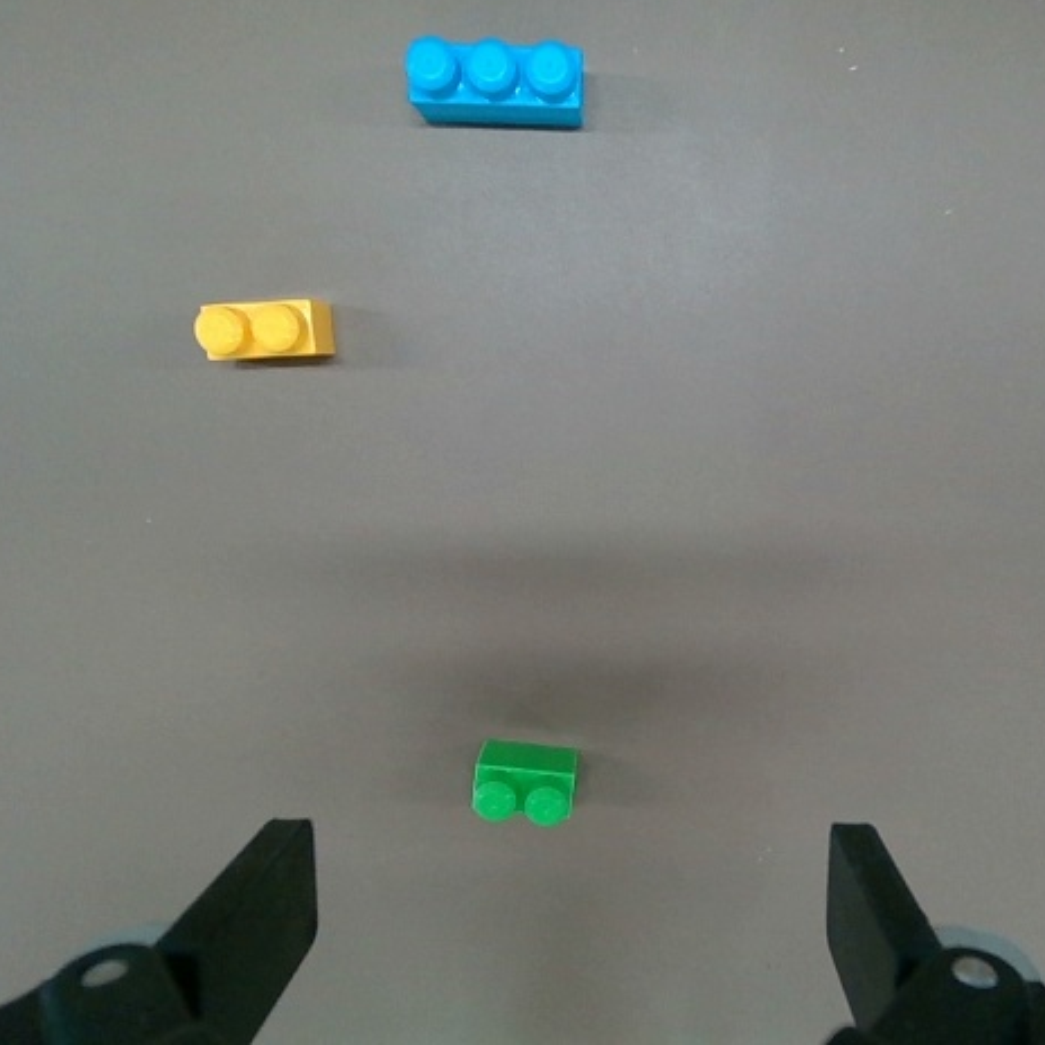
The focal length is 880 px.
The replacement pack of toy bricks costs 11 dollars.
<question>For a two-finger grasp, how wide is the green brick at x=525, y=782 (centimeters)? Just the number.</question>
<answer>6.5</answer>
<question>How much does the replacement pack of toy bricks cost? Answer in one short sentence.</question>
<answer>The replacement pack costs 11 dollars.</answer>
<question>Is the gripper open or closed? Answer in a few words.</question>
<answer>Open, with its fingers apart</answer>
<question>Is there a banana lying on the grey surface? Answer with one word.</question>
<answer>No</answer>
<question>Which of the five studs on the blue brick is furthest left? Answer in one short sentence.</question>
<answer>The blue brick has only three studs, not five, and the furthest left is the one at its left end.</answer>
